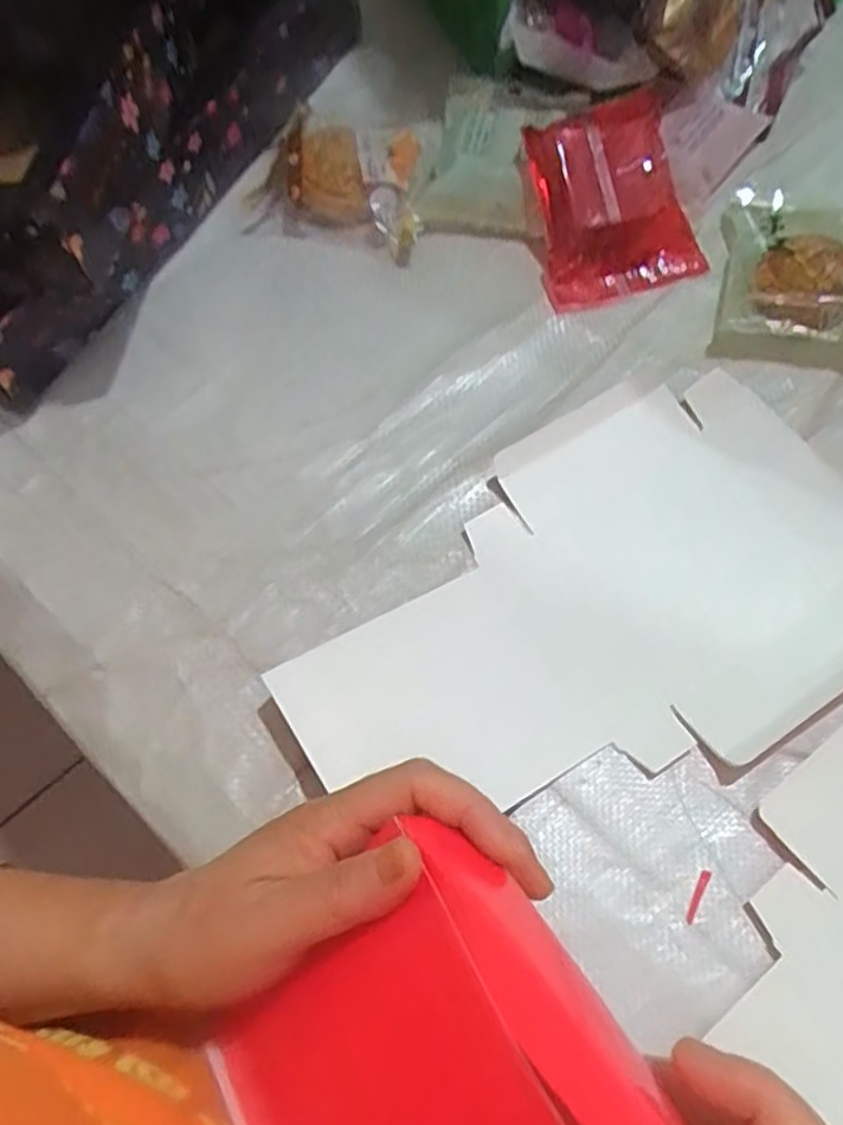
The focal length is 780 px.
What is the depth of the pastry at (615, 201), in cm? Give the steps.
Edge pixels: (583, 111), (635, 294)
True size ≈ 12.6 cm
Size in the image = sqrt((635 - 583)^2 + (294 - 111)^2) = 190 px
Distance from the camera = focal length * true size / size in the image = 780 * 12.6 / 190 = 51.7 cm
